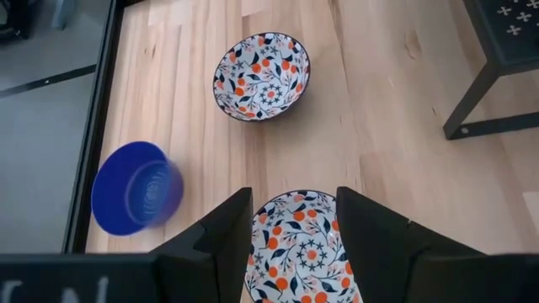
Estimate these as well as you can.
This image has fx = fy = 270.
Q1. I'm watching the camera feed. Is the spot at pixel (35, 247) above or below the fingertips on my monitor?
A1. In the photo, the spot at pixel (35, 247) is below the fingertips.

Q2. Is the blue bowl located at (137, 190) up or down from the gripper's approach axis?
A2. Move the gripper down.

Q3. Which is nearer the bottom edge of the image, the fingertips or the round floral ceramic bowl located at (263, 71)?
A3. The fingertips are nearer the bottom of the image than the round floral ceramic bowl located at (263, 71).

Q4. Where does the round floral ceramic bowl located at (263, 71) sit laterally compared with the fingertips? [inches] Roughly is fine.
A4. From here, 1 inch to the left.

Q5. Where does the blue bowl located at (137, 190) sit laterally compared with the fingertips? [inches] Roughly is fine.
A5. From here, 8 inches to the left.

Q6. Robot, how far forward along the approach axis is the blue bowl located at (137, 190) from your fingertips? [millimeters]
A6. Roughly 248 millimeters ahead of the tips.

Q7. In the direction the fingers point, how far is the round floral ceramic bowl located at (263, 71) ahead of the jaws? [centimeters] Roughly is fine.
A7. 29 centimeters more.

